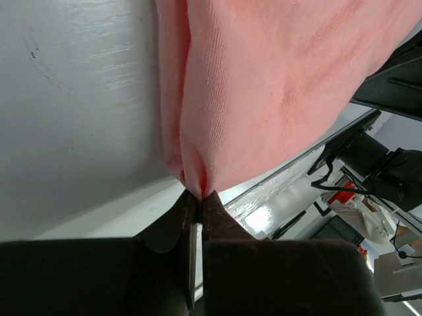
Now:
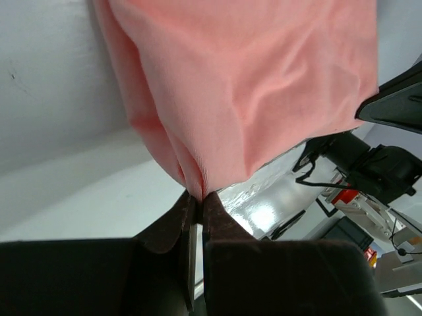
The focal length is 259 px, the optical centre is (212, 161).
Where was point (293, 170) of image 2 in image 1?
[308, 173]
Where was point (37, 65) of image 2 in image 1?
[68, 38]
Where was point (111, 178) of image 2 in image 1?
[137, 190]
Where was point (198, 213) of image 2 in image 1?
on the gripper
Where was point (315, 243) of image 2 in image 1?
on the gripper
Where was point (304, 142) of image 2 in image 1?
[323, 144]
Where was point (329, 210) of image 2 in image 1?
[323, 210]
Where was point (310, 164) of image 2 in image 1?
[326, 167]
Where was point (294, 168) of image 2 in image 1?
[309, 171]
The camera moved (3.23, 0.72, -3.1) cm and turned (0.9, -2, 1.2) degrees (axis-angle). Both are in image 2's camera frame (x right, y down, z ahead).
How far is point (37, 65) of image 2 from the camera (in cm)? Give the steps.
Same point in image 1: (68, 38)
Lens distortion: small
Without the rotation = (68, 38) rotated by (-0.9, 2, -1.2) degrees = (78, 48)
Disparity in x = 78 - 37 = 41 px
Pixels from centre = 78 - 212 = -134 px
Depth = (focal length * move right - pixels from centre * move ahead) / disparity = (259 * 3.23 - (-134) * (-3.1)) / 41 = (836.57 - 415.4) / 41 = 421.17 / 41 = 10.3 cm
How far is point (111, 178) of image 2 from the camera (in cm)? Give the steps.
Same point in image 1: (137, 190)
Lens distortion: small
Without the rotation = (137, 190) rotated by (-0.9, 2, -1.2) degrees = (147, 195)
Disparity in x = 147 - 111 = 36 px
Pixels from centre = 147 - 212 = -65 px
Depth = (focal length * move right - pixels from centre * move ahead) / disparity = (259 * 3.23 - (-65) * (-3.1)) / 36 = (836.57 - 201.5) / 36 = 635.07 / 36 = 17.6 cm
